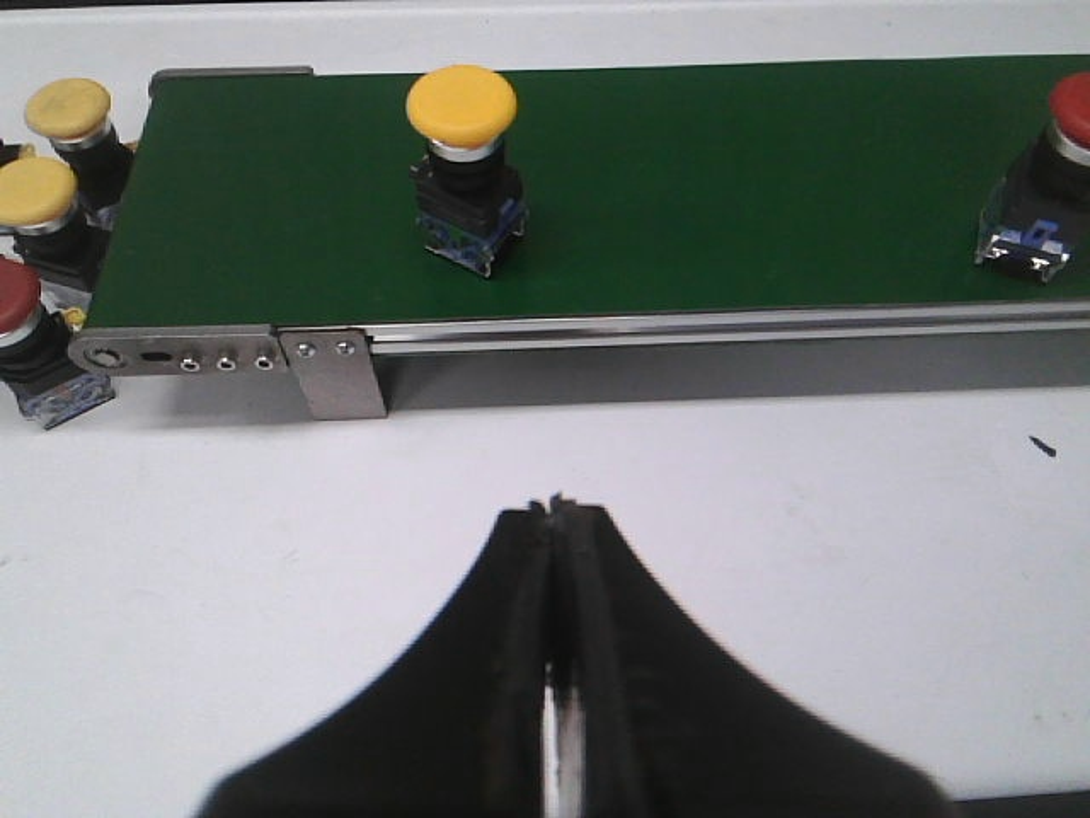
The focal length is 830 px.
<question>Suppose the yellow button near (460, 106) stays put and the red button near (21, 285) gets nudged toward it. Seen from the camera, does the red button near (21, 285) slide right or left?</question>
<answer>right</answer>
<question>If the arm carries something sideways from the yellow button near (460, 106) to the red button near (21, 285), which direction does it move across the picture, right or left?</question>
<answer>left</answer>
